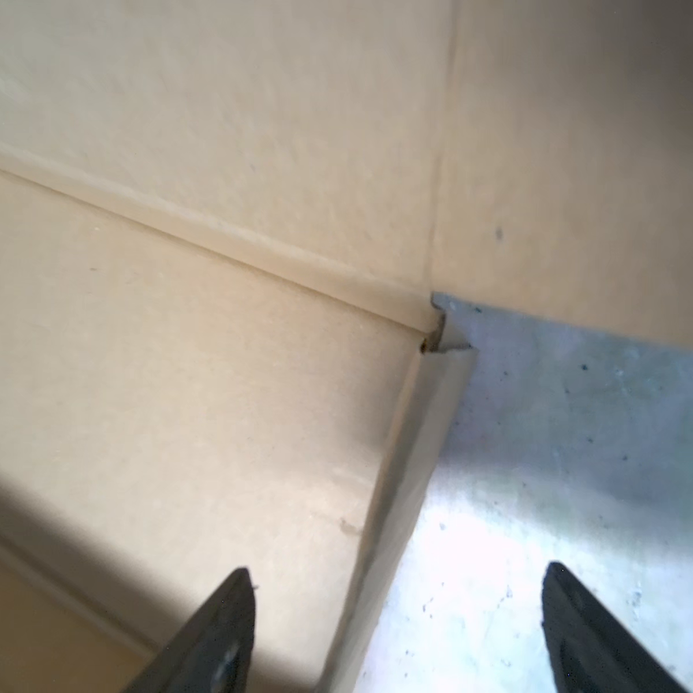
How far do the fingertips need to slide left or right to match up with the cardboard @ (146, 402)? Answer: left 3.9 inches
Distance from the jaw tips to the cardboard @ (146, 402) along the approach axis? Answer: around 3.0 inches
